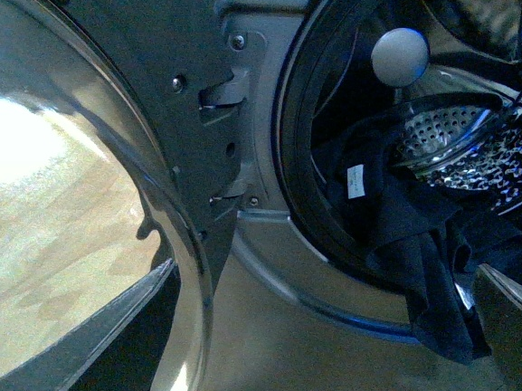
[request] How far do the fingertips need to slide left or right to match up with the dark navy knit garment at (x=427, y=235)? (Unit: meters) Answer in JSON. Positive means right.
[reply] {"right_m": 0.132}
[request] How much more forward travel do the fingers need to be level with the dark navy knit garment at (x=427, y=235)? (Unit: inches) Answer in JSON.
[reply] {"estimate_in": 8.9}
